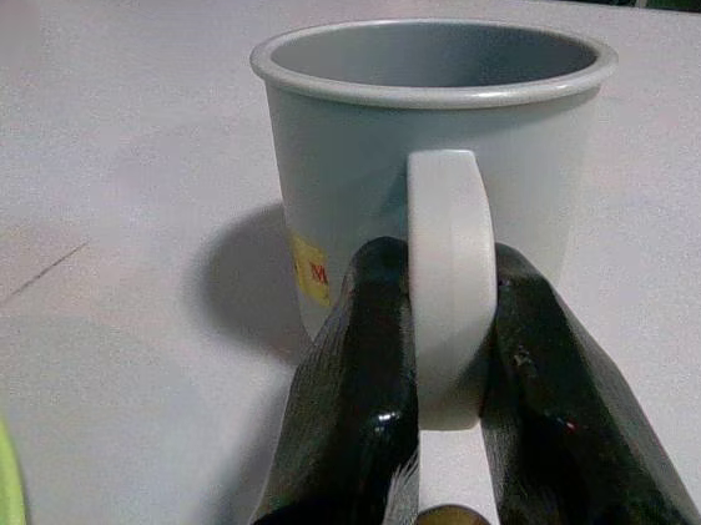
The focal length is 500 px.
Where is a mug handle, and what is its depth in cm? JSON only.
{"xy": [450, 231], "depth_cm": 7.4}
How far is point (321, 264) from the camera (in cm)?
13.6
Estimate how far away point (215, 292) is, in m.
0.161
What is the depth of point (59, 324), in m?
0.151
